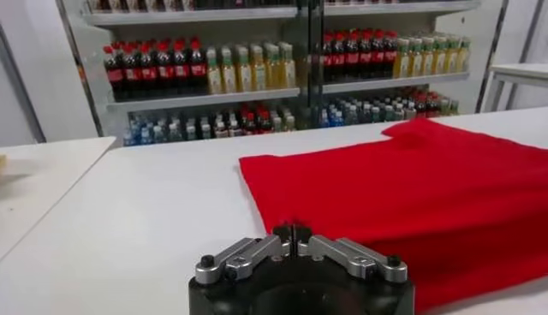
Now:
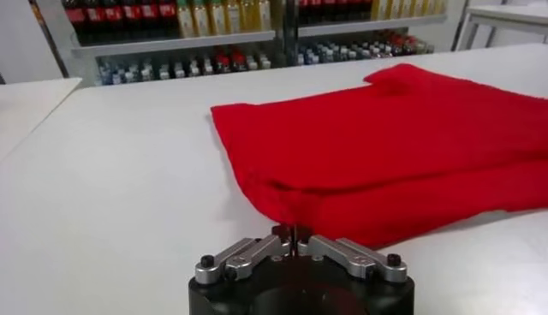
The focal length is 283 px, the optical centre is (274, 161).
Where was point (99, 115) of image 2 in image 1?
[130, 178]
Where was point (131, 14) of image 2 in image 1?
[165, 74]
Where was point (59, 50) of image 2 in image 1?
[96, 105]
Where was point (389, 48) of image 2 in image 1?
[412, 103]
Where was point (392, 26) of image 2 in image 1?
[414, 83]
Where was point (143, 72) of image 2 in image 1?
[171, 126]
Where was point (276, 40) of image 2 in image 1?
[301, 96]
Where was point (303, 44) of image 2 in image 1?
[326, 99]
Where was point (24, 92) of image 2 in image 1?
[59, 150]
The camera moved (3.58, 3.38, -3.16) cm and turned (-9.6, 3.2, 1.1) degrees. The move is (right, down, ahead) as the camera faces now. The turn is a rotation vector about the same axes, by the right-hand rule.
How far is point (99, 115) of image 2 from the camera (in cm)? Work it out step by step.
Same point in image 1: (130, 178)
Lens distortion: small
With the camera's turn undone = (130, 178) rotated by (9.6, -3.2, -1.1) degrees = (109, 133)
Shift in y = 133 - 115 = 18 px
Pixels from centre = 133 - 161 = -28 px
Depth = (focal length * move down - pixels from centre * move ahead) / shift = (283 * 3.38 - (-28) * (-3.16)) / 18 = (956.54 - 88.48) / 18 = 868.06 / 18 = 48.2 cm
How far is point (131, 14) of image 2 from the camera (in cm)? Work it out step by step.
Same point in image 1: (165, 74)
Lens distortion: small
With the camera's turn undone = (165, 74) rotated by (9.6, -3.2, -1.1) degrees = (136, 18)
Shift in x = 136 - 131 = 5 px, too small to triangulate
Depth ~ 118.2 cm
